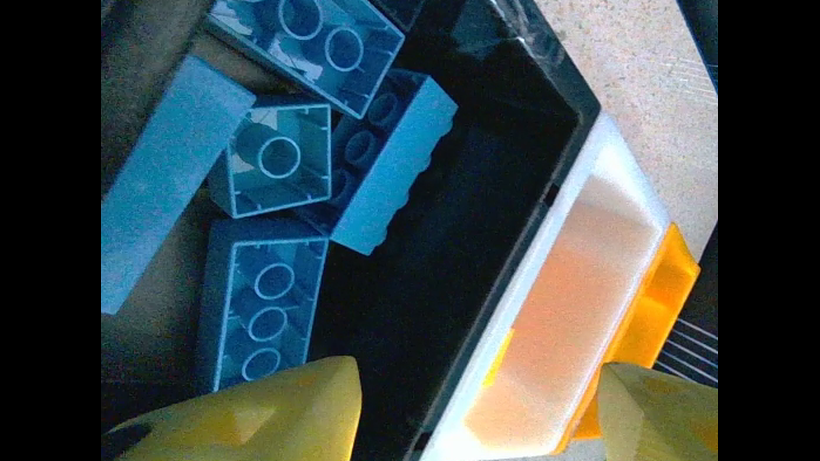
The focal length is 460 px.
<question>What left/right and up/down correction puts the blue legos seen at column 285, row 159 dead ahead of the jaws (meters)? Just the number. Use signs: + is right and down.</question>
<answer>(-0.06, -0.03)</answer>
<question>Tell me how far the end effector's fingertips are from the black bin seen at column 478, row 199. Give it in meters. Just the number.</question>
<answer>0.07</answer>
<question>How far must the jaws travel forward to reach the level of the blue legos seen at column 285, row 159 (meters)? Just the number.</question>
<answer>0.06</answer>
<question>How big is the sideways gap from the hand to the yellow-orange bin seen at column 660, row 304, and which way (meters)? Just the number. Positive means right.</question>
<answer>0.13</answer>
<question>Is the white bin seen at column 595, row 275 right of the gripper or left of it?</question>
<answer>right</answer>
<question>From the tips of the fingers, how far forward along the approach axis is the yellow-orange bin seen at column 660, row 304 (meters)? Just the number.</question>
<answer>0.20</answer>
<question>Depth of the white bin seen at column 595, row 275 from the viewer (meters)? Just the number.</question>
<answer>0.24</answer>
